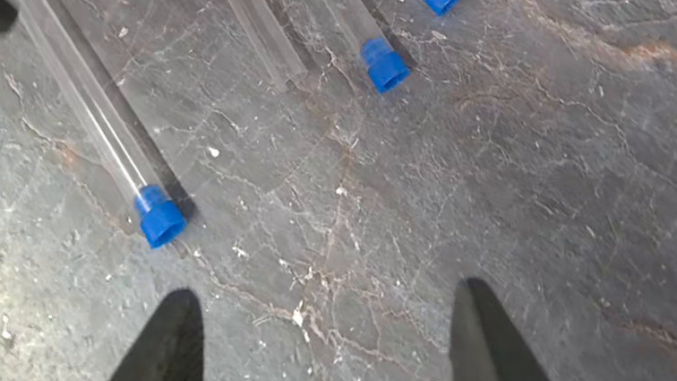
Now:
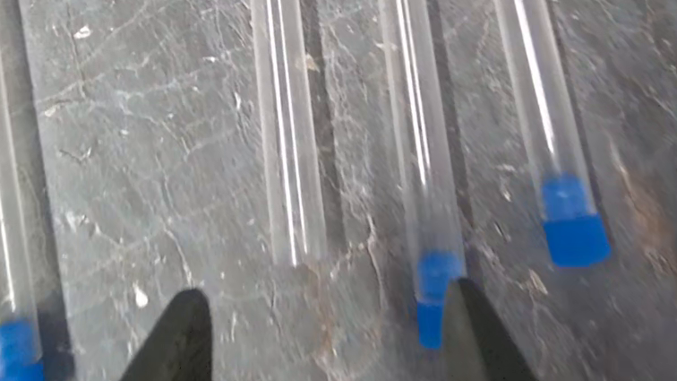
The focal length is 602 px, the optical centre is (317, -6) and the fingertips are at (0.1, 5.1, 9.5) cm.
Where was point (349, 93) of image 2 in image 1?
out of view
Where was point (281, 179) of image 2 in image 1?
[268, 52]
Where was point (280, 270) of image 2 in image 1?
[287, 99]
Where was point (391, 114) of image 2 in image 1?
out of view
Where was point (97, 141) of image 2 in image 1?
[154, 83]
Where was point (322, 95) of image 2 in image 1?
out of view
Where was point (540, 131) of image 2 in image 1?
out of view
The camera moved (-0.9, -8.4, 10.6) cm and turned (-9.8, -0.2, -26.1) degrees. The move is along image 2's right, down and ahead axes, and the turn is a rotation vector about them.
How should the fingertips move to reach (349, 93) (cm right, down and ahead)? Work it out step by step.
In image 1: out of view, so can't triangulate
Depth by eye ≈ 18.2 cm
Right of the camera ≈ 1.0 cm
Down from the camera ≈ 2.8 cm
Offset = (right, down, depth) − fingertips = (1.0, 2.8, 18.2) − (0.1, 5.1, 9.5) = (0.9, -2.3, 8.7) cm
Between the fingers? no
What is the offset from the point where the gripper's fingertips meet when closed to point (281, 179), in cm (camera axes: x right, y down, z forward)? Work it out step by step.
In image 1: (268, 52)
Lens distortion: small
Without the rotation = (268, 52) rotated by (9.8, 0.2, 26.1) degrees = (273, -75)
Parallax in y = -75 − 179 = -254 px
Pixels from centre = -75 − (-6) = -69 px
Depth = (focal length × move down − pixels from centre × move ahead) ÷ parallax = (602 × (-8.4) − (-69) × 10.6) ÷ (-254) = (-5056.8 − (-731.4)) ÷ (-254) = -4325.4 ÷ (-254) = 17.0 cm
Right of the camera ≈ -1.0 cm
Down from the camera ≈ 4.9 cm
Offset = (right, down, depth) − fingertips = (-1.0, 4.9, 17.0) − (0.1, 5.1, 9.5) = (-1.1, -0.2, 7.5) cm
Between the fingers? no
